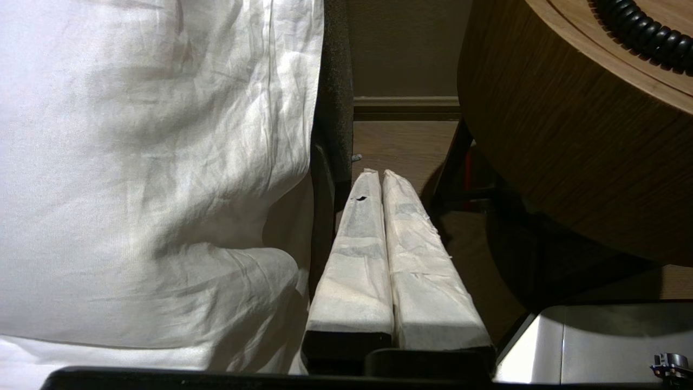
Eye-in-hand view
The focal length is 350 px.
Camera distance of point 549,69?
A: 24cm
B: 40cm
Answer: A: 24cm
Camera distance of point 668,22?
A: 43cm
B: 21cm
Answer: B: 21cm
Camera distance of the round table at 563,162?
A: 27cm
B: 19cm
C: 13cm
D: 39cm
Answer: A: 27cm
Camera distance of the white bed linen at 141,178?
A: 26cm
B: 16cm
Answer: B: 16cm
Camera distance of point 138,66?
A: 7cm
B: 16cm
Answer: B: 16cm
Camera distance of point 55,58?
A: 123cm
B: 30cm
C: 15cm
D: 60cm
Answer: C: 15cm
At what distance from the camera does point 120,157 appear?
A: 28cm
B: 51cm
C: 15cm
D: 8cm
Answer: C: 15cm
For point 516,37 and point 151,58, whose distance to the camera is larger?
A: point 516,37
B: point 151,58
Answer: A: point 516,37
